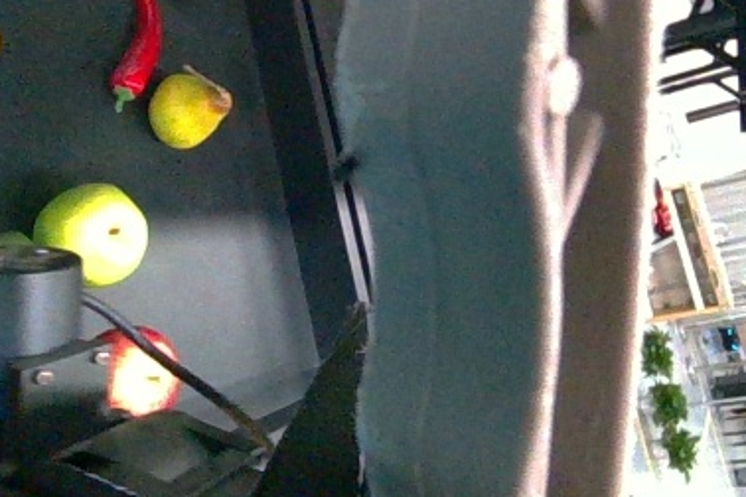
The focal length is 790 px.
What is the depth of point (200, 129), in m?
0.739
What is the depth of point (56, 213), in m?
0.576
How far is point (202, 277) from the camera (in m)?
0.758
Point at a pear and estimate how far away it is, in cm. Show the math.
Pixel: (188, 109)
Edge pixels: (168, 144), (206, 77)
Apparent size = sqrt((206 - 168)^2 + (144 - 77)^2) = 77 px
Physical size: about 7.2 cm
Depth = focal length * physical size / apparent size = 790 * 7.2 / 77 = 73.9 cm
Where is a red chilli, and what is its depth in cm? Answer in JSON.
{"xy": [139, 40], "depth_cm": 74.1}
